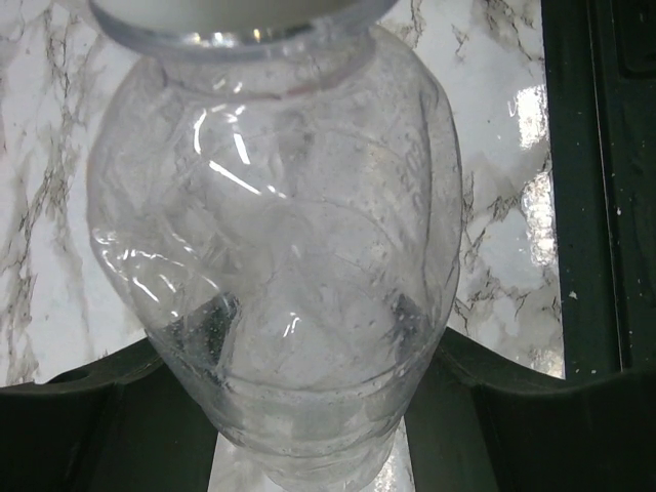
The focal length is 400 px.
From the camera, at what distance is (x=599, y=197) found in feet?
0.92

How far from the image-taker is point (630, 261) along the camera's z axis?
0.27 meters

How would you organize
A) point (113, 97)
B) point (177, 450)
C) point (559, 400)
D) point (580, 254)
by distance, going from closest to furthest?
point (559, 400) → point (177, 450) → point (580, 254) → point (113, 97)

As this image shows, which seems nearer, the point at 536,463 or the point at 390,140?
the point at 536,463

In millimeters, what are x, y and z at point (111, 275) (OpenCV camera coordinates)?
(-207, 23, 375)

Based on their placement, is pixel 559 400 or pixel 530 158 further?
pixel 530 158

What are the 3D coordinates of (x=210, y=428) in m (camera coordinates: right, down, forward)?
(-0.035, 0.053, 0.118)

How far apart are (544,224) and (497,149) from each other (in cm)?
6.6

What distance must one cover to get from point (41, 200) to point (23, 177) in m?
0.04

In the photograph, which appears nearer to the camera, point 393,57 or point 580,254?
point 580,254

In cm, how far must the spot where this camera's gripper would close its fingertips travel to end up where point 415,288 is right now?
17.5

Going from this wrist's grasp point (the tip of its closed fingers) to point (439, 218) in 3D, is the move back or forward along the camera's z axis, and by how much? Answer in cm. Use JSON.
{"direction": "forward", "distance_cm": 16.8}

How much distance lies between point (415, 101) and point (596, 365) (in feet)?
0.80

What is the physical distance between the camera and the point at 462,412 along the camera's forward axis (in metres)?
0.07

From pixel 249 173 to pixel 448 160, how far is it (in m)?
0.17

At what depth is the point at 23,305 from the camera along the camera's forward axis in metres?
0.40

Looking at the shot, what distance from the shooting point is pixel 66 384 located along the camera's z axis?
6.9 cm

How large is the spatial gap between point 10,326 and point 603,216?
1.767 feet

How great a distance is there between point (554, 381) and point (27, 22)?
63.5 centimetres

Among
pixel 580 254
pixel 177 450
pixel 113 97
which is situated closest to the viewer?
pixel 177 450

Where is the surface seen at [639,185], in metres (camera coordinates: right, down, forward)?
(0.212, -0.045, 0.273)

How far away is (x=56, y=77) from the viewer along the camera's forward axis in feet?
1.45

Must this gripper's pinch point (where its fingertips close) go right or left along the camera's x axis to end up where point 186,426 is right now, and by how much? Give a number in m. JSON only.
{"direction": "left", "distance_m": 0.030}

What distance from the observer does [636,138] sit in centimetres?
27.8

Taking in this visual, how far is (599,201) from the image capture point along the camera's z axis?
28.1 cm

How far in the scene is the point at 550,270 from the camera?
0.28 m

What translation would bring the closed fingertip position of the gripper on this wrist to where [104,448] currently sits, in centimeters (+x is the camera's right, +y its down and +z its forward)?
(-3.0, 1.3, -8.5)
